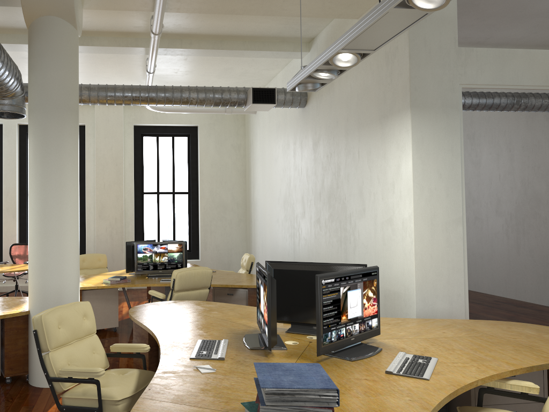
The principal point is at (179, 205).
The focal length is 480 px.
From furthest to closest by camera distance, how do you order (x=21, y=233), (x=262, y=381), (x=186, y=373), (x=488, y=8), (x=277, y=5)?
(x=21, y=233), (x=488, y=8), (x=277, y=5), (x=186, y=373), (x=262, y=381)

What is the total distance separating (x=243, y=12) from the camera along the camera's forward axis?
5.73m

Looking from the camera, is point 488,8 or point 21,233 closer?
point 488,8

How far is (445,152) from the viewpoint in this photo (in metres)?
4.91

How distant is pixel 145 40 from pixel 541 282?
27.4 ft

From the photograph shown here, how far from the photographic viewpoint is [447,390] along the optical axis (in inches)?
98.1

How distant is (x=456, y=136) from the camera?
4.93m

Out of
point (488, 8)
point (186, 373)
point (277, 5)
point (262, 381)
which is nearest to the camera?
point (262, 381)

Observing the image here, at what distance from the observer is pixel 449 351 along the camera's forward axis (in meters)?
3.22

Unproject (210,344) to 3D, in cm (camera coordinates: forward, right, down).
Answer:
(341, 23, 99)

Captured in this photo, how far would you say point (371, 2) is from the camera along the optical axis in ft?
18.1

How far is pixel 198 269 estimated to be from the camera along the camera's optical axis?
20.3 ft

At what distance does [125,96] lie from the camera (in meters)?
7.38

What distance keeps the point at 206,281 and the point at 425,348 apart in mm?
3296

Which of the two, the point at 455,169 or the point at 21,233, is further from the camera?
the point at 21,233

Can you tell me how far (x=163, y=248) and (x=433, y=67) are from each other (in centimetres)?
442

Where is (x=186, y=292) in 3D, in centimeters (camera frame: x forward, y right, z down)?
(617, 9, 112)

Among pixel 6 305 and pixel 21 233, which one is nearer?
pixel 6 305

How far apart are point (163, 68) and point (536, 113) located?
7.00 metres

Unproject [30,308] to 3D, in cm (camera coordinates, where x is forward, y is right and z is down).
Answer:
(480, -150, 104)

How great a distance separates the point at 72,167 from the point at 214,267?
23.8ft

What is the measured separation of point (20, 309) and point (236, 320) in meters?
2.23

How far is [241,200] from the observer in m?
11.7
